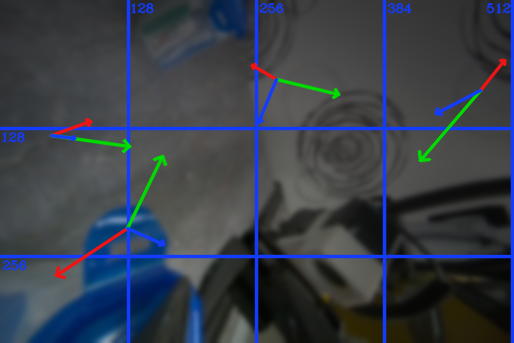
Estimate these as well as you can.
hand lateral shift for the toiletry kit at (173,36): Left 8.0 cm
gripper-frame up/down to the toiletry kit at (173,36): Up 11.7 cm
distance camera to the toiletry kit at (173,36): 26.1 cm
